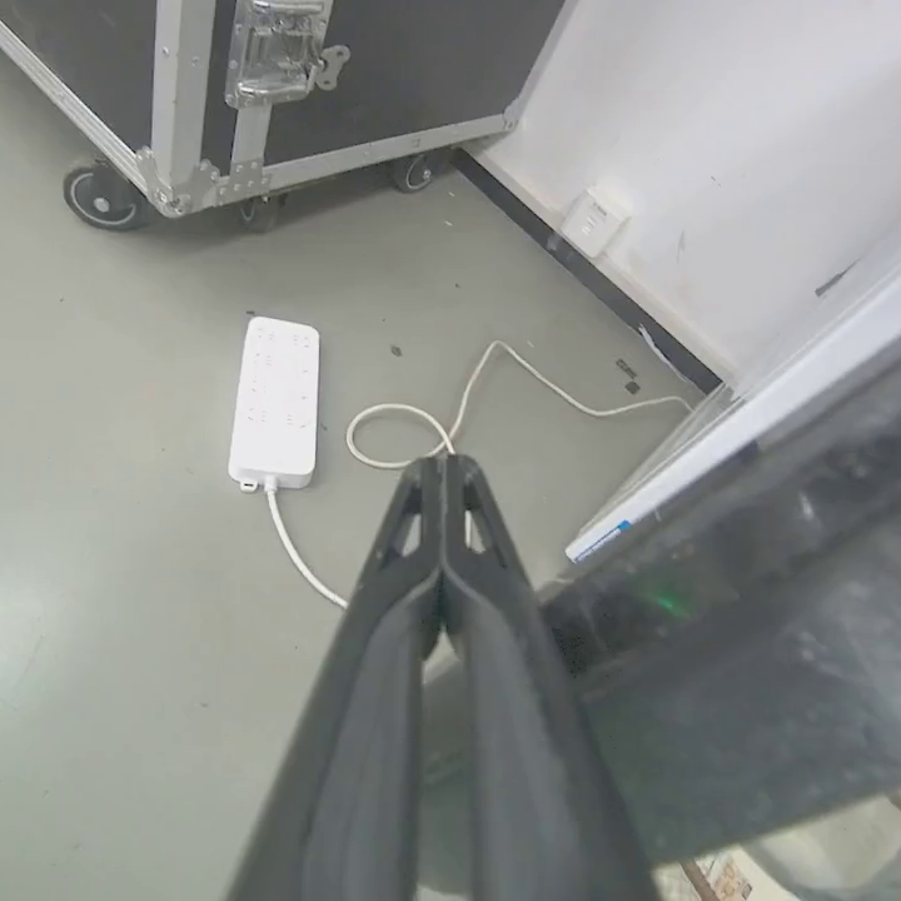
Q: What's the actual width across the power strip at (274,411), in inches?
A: 3.8 inches
